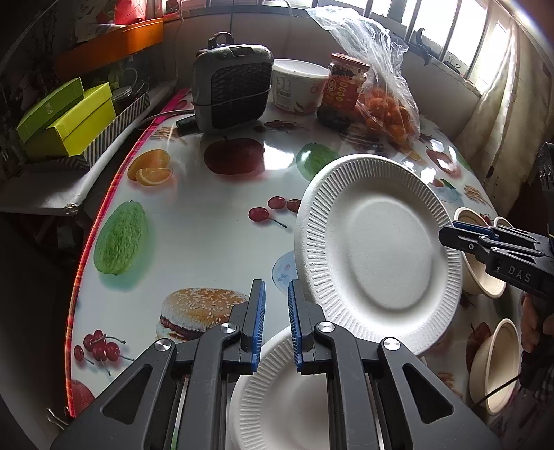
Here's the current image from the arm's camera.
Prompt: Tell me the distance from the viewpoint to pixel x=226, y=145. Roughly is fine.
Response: about 277 mm

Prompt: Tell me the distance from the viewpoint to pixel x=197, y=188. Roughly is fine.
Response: about 231 mm

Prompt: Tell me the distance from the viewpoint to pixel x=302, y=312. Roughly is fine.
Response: about 90 mm

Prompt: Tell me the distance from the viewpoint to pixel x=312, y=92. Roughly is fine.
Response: about 308 mm

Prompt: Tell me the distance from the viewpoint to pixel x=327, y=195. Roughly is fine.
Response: about 151 mm

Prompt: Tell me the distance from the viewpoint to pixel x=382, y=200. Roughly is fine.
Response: about 171 mm

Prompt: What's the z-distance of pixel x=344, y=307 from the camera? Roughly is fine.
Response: about 127 mm

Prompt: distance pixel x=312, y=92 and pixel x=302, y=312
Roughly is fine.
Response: about 359 mm

